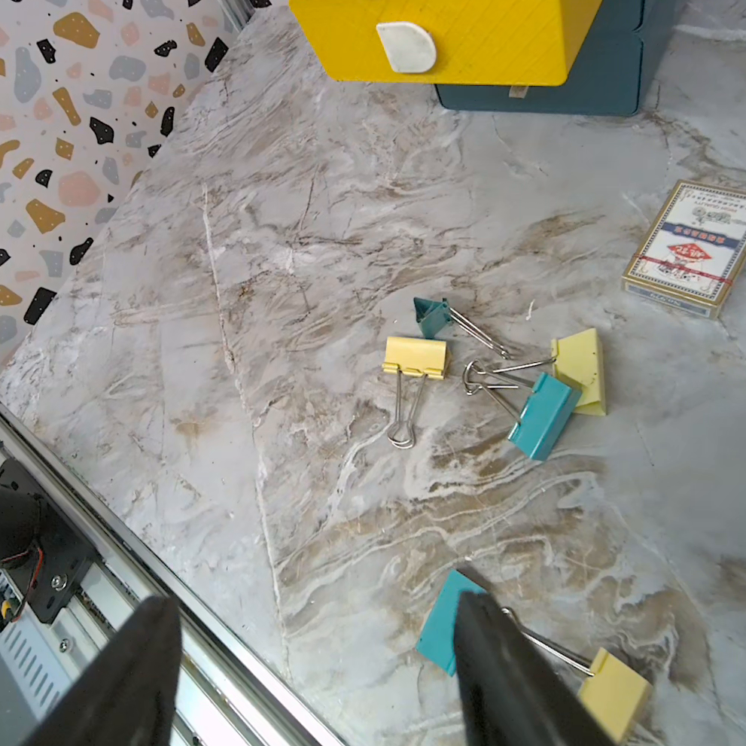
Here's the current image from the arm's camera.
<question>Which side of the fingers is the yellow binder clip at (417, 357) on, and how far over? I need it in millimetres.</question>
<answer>Right: 75 millimetres.</answer>
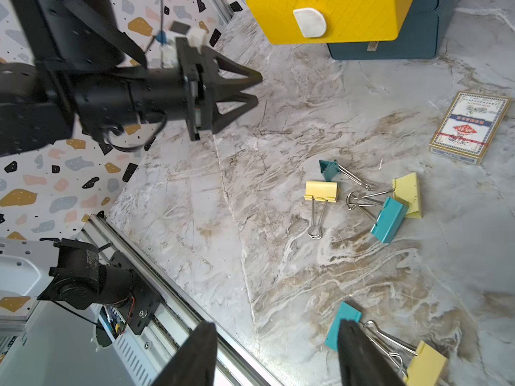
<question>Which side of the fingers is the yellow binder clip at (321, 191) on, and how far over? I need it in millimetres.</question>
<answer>Right: 63 millimetres.</answer>
